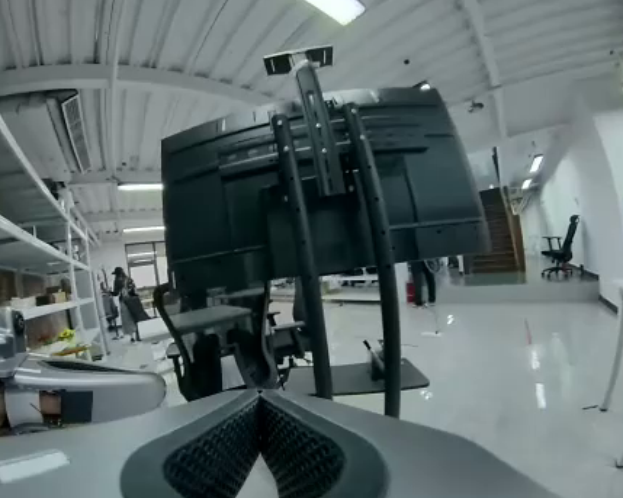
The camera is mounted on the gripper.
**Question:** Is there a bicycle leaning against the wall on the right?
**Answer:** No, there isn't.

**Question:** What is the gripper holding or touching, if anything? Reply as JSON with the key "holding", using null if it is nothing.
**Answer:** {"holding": null}

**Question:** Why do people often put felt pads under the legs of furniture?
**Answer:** To avoid scratching the floor

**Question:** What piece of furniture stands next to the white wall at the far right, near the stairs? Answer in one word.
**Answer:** Chair

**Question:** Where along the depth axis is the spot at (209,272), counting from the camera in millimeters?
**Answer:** 673

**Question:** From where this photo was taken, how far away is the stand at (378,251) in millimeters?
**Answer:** 589

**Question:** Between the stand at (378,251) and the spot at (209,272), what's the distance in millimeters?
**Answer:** 522

